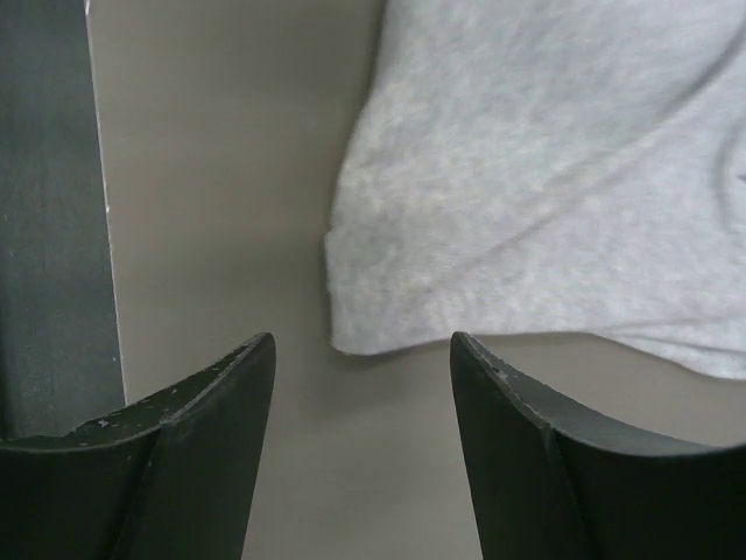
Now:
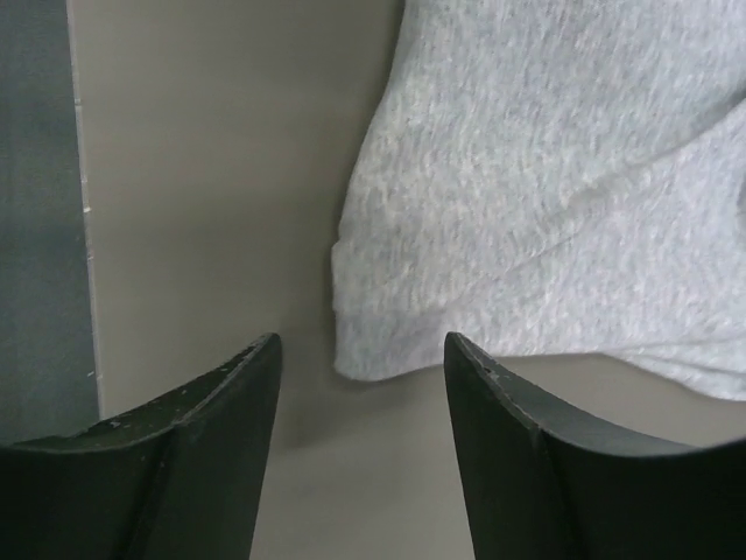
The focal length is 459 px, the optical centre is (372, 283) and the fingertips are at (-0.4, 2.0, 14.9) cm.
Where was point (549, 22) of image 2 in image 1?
[516, 27]
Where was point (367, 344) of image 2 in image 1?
[360, 321]
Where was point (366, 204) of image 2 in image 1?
[354, 196]
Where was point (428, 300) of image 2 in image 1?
[414, 280]
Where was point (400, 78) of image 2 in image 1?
[381, 84]
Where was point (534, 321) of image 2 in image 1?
[518, 300]
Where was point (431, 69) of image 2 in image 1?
[409, 74]
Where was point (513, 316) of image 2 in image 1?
[497, 295]
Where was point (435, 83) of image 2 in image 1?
[412, 87]
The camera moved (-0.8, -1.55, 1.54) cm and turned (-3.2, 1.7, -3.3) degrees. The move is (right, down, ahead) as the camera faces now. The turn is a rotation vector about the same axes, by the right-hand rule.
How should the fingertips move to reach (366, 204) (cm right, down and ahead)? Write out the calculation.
In image 1: (354, 196)
Lens distortion: small
Corrected for the turn = (354, 196) rotated by (3.2, -1.7, 3.3) degrees = (346, 168)
Disparity in y = 168 - 204 = -36 px
Pixels from centre = 168 - 283 = -115 px
Depth = (focal length · move down - pixels from centre · move ahead) / disparity = (459 · (-1.55) - (-115) · 1.54) / (-36) = (-711.45 - (-177.1)) / (-36) = -534.35 / (-36) = 14.8 cm
Right of the camera = (x - centre x) · depth / focal length = (366 - 372) · 14.8 / 459 = -0.2 cm
Down from the camera = (y - centre y) · depth / focal length = (204 - 283) · 14.8 / 459 = -2.5 cm
From the fingertips = (right, down, depth) - fingertips = (-0.2, -2.5, 14.8) - (-0.4, 2.0, 14.9) = (0.2, -4.5, -0.1) cm
Between the fingers? no
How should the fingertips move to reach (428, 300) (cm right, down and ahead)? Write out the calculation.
In image 1: (414, 280)
Lens distortion: small
Corrected for the turn = (414, 280) rotated by (3.2, -1.7, 3.3) degrees = (401, 256)
Disparity in y = 256 - 300 = -44 px
Pixels from centre = 256 - 283 = -27 px
Depth = (focal length · move down - pixels from centre · move ahead) / disparity = (459 · (-1.55) - (-27) · 1.54) / (-44) = (-711.45 - (-41.58)) / (-44) = -669.87 / (-44) = 15.2 cm
Right of the camera = (x - centre x) · depth / focal length = (428 - 372) · 15.2 / 459 = 1.9 cm
Down from the camera = (y - centre y) · depth / focal length = (300 - 283) · 15.2 / 459 = 0.6 cm
From the fingertips = (right, down, depth) - fingertips = (1.9, 0.6, 15.2) - (-0.4, 2.0, 14.9) = (2.3, -1.4, 0.3) cm
Between the fingers? maybe
